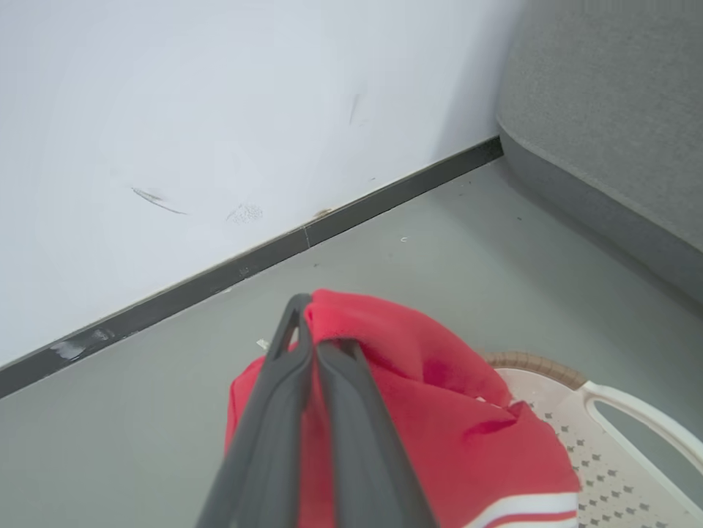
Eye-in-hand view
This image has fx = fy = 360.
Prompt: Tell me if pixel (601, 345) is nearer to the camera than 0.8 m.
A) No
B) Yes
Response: B

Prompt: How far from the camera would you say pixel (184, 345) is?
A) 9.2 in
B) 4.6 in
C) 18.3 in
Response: C

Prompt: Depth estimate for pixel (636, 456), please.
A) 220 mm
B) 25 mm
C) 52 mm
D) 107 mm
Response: A

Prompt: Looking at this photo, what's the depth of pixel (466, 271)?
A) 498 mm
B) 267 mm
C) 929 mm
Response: A

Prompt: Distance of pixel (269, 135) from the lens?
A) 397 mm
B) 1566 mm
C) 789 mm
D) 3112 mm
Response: A

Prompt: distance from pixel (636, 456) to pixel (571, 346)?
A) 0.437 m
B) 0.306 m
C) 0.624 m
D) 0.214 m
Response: D

